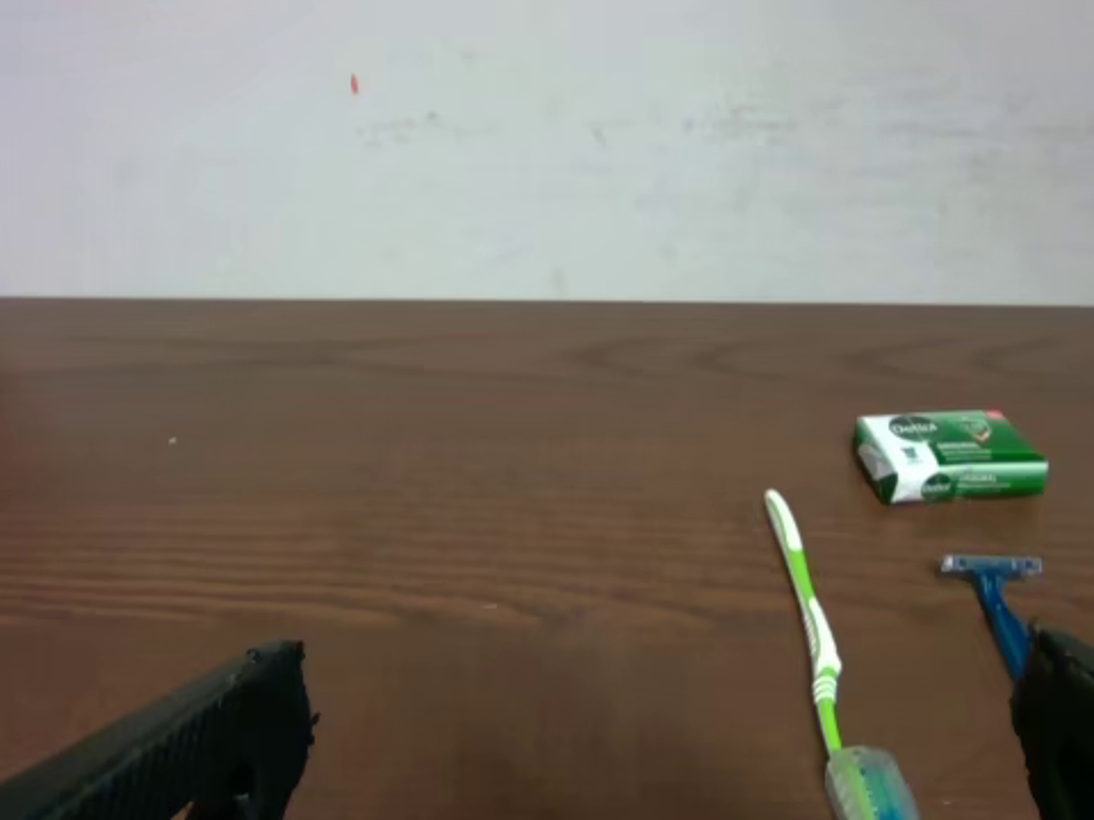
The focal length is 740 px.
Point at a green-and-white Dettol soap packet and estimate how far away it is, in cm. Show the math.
Pixel: (940, 456)
Edges: (861, 460), (1033, 450)
Size in the image = √((1033 − 861)² + (460 − 450)²) = 172 px
Actual size ≈ 9.1 cm
Depth = focal length × actual size ÷ size in the image = 740 × 9.1 ÷ 172 = 39.2 cm
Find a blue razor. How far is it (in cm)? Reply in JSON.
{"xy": [985, 570], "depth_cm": 33.8}
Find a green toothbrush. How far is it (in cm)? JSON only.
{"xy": [874, 771], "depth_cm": 25.2}
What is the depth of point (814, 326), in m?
0.585
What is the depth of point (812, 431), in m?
0.453
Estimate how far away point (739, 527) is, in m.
0.376
